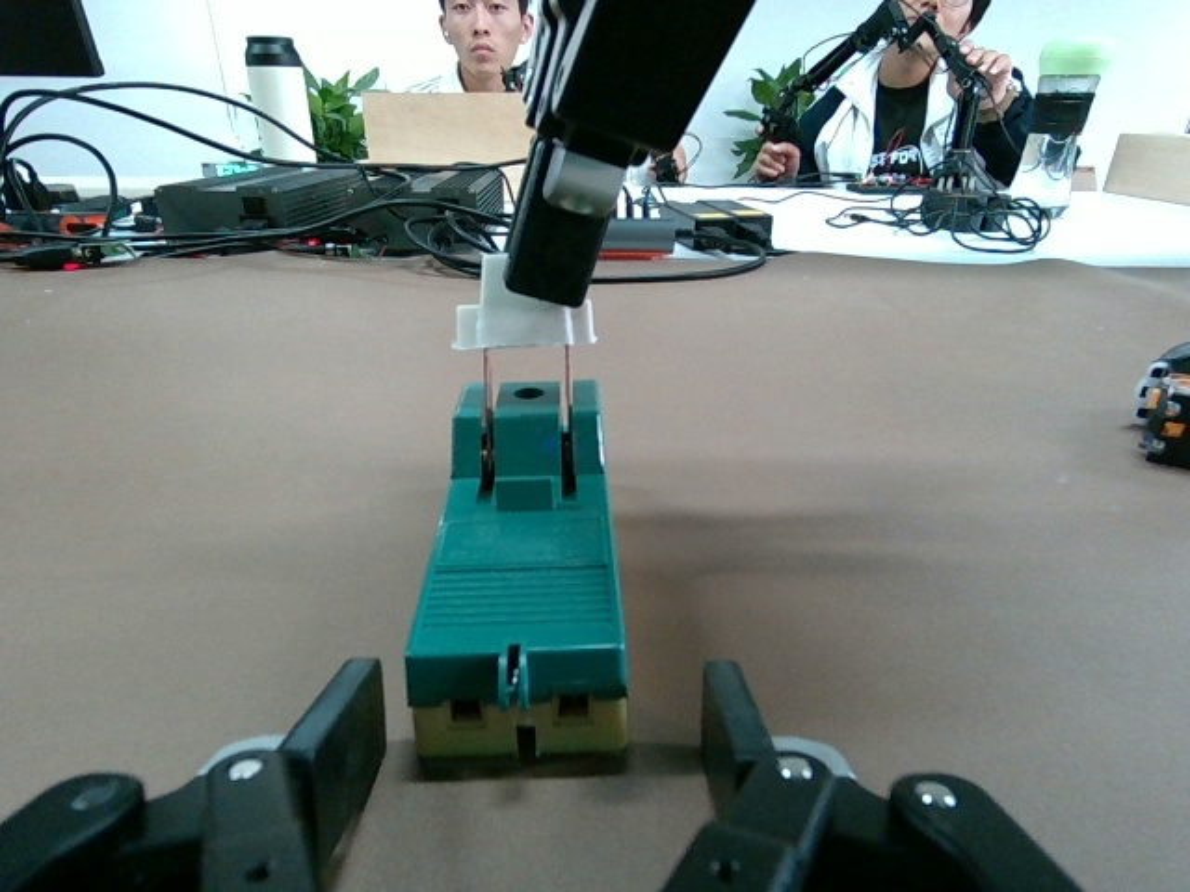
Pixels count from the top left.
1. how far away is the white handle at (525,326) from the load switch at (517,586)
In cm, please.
7.7 cm
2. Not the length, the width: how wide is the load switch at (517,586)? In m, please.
0.043 m
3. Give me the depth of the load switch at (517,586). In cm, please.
15.7 cm
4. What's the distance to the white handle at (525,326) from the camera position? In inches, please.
7.8 in
